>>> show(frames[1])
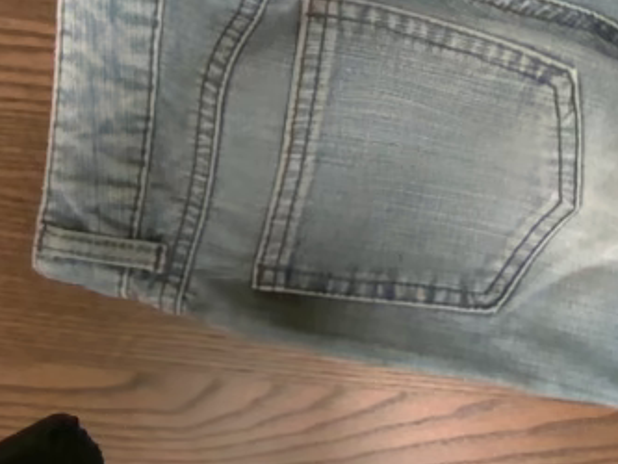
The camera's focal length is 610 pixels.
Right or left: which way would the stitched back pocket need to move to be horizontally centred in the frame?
left

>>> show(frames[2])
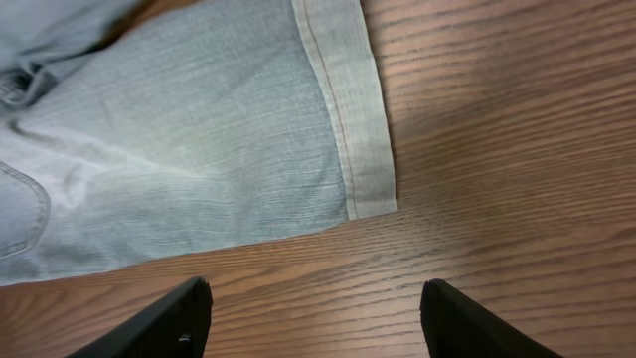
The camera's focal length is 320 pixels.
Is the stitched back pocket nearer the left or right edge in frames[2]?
left

